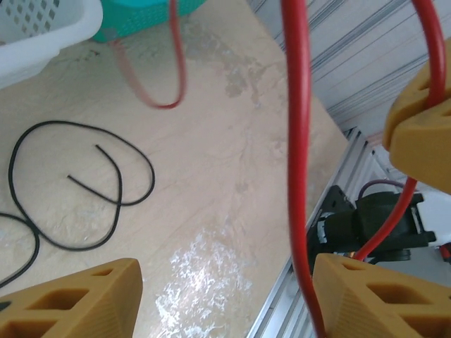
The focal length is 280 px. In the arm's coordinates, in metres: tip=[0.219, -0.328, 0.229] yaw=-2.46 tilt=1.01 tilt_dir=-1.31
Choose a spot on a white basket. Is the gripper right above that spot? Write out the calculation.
White basket: at (36, 27)
Going straight down, the gripper lands at: (99, 282)
Error right in the image ≈ -0.107 m
Error up in the image ≈ 0.222 m
Image right, in the arm's axes = (cos(yaw), sin(yaw)) = (cos(-2.46), sin(-2.46)) = (-0.777, -0.630)
Image up, in the arm's axes = (-sin(yaw), cos(yaw)) = (0.630, -0.777)
Move = error right × image right + error up × image up = -0.107 × (-0.777, -0.630) + 0.222 × (0.630, -0.777) = (0.223, -0.105) m
Goal = tip + move = (0.219, -0.328) + (0.223, -0.105) = (0.442, -0.433) m
Distance to move = √(0.223² + (-0.105)²) = 0.246 m
Lined up (within 0.02 m)? 0.246 ≥ 0.02, so no
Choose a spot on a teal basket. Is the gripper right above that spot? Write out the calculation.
Teal basket: at (125, 17)
Going straight down, the gripper lands at: (99, 282)
Error right in the image ≈ -0.037 m (as if seen from straight overhead; perspective puts the point's pixel right of the landing spot)
Error up in the image ≈ 0.251 m
Image right, in the arm's axes = (cos(yaw), sin(yaw)) = (cos(-2.46), sin(-2.46)) = (-0.777, -0.630)
Image up, in the arm's axes = (-sin(yaw), cos(yaw)) = (0.630, -0.777)
Move = error right × image right + error up × image up = -0.037 × (-0.777, -0.630) + 0.251 × (0.630, -0.777) = (0.187, -0.172) m
Goal = tip + move = (0.219, -0.328) + (0.187, -0.172) = (0.406, -0.500) m
Distance to move = √(0.187² + (-0.172)²) = 0.254 m
Lined up (within 0.02 m)? 0.254 ≥ 0.02, so no
